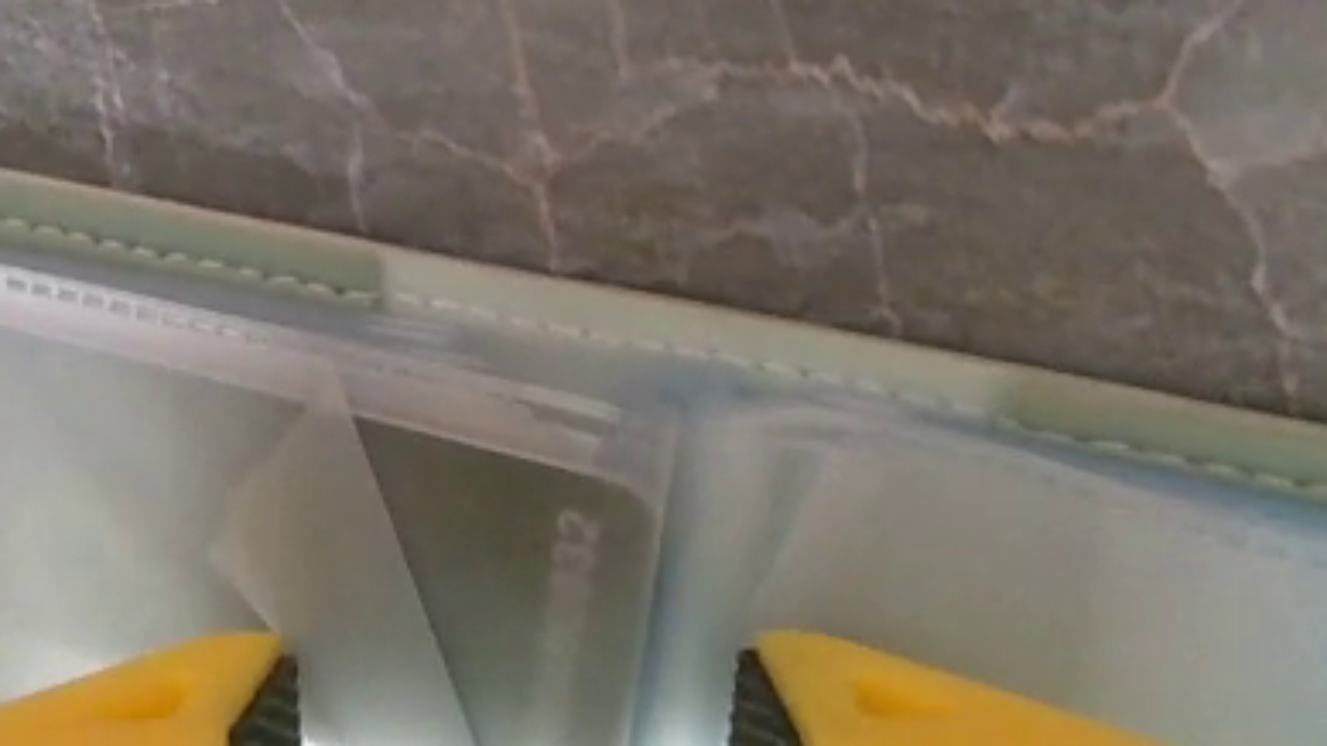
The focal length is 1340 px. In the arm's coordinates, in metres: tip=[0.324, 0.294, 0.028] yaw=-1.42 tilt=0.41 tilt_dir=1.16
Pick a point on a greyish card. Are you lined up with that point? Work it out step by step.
Greyish card: at (552, 542)
Where the gripper would land: (565, 613)
Offset right in the picture: about -0.001 m
Offset up in the picture: about 0.005 m
Picture right, in the arm's axes = (cos(yaw), sin(yaw)) = (cos(-1.42), sin(-1.42)) = (0.150, -0.989)
Picture up, in the arm's axes = (-sin(yaw), cos(yaw)) = (0.989, 0.150)
Move = offset right * picture right + offset up * picture up = -0.001 * (0.150, -0.989) + 0.005 * (0.989, 0.150) = (0.005, 0.002) m
New position = tip + move = (0.324, 0.294) + (0.005, 0.002) = (0.329, 0.296) m
Length of the move = sqrt(0.005^2 + 0.002^2) = 0.005 m
Lined up (within 0.02 m)? 0.005 < 0.02, so yes
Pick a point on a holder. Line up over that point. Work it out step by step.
Holder: at (90, 217)
Where the gripper would land: (565, 613)
Offset right in the picture: about -0.039 m
Offset up in the picture: about 0.028 m
Picture right, in the arm's axes = (cos(yaw), sin(yaw)) = (cos(-1.42), sin(-1.42)) = (0.150, -0.989)
Picture up, in the arm's axes = (-sin(yaw), cos(yaw)) = (0.989, 0.150)
Move = offset right * picture right + offset up * picture up = -0.039 * (0.150, -0.989) + 0.028 * (0.989, 0.150) = (0.022, 0.043) m
New position = tip + move = (0.324, 0.294) + (0.022, 0.043) = (0.346, 0.337) m
Length of the move = sqrt(0.022^2 + 0.043^2) = 0.048 m
Already lined up (within 0.02 m)? 0.048 >= 0.02, so no
